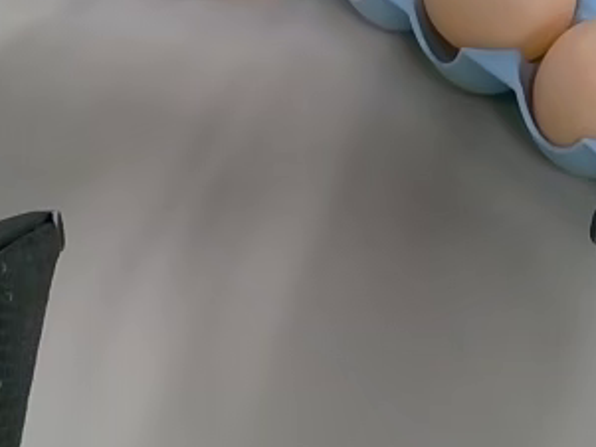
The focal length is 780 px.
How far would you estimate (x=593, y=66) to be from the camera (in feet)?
0.681

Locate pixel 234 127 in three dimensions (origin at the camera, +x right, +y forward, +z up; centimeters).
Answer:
(-2.1, 26.0, 3.2)

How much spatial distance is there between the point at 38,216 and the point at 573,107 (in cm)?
15.9

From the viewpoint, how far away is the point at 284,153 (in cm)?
25.1

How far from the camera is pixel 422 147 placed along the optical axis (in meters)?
0.249

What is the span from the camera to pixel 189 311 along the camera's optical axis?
0.706ft

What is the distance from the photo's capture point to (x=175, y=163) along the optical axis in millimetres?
251

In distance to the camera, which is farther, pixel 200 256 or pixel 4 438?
pixel 200 256

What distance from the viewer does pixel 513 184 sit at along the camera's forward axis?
0.237 m

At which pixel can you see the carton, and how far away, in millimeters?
[573,157], 220 millimeters

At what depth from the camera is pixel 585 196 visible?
0.764 feet

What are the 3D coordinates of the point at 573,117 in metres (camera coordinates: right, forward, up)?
(0.075, 0.211, 0.029)

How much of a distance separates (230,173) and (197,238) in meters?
0.027

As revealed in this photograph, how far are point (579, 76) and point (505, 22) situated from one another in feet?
0.101

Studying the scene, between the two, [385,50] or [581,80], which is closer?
[581,80]

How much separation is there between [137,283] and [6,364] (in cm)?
13.9

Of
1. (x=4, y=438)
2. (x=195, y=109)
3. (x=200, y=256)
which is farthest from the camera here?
(x=195, y=109)

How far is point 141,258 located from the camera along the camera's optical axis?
22.8cm
